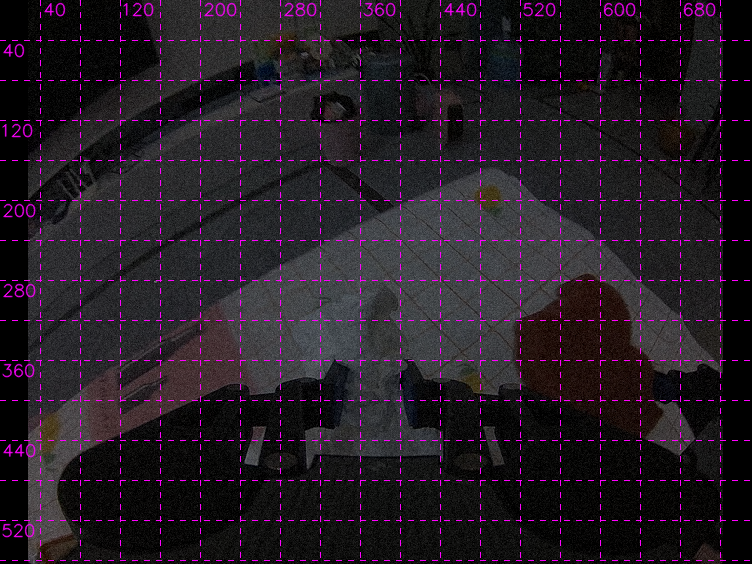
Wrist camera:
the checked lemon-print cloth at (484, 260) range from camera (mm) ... 414
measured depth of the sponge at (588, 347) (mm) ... 144
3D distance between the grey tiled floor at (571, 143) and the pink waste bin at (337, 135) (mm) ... 1205
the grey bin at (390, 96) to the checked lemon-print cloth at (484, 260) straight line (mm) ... 1216
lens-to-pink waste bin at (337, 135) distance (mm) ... 1155
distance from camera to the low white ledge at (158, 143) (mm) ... 1147
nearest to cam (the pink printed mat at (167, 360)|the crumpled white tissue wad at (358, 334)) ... crumpled white tissue wad
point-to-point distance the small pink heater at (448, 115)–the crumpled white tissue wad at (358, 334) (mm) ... 1350
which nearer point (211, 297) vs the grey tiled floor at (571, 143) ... point (211, 297)
